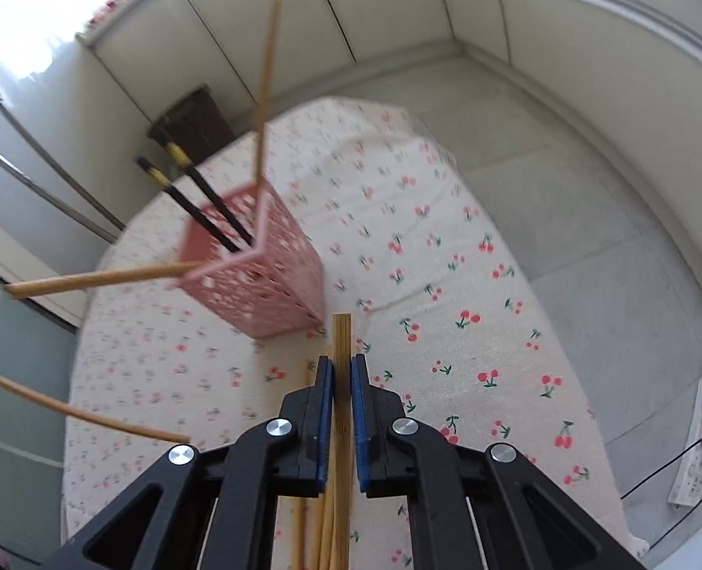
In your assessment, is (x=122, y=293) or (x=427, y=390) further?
(x=122, y=293)

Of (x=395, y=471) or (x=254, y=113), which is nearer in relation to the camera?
(x=395, y=471)

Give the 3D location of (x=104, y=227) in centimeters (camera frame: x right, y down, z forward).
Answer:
(-65.3, -15.7, 64.1)

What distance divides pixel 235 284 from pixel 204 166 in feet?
1.308

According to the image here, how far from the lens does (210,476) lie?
0.060m

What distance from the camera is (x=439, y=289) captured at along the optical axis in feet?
0.756

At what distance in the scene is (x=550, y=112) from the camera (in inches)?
25.61

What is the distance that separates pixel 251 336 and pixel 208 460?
0.198 metres

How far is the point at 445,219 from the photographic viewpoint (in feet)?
0.856

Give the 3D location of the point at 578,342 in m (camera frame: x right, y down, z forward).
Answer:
(0.354, 0.087, 0.391)

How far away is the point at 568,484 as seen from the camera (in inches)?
5.07

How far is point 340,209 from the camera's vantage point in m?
0.309

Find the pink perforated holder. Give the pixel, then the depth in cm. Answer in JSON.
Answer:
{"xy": [265, 279], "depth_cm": 18.9}

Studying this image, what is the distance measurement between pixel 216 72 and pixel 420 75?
73.7cm

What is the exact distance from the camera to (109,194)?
698mm

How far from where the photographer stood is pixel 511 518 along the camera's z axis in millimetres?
43

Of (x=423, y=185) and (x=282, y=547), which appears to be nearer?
(x=282, y=547)

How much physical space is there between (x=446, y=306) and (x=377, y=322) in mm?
53

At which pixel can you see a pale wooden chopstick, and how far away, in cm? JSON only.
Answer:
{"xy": [342, 360], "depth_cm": 12.3}
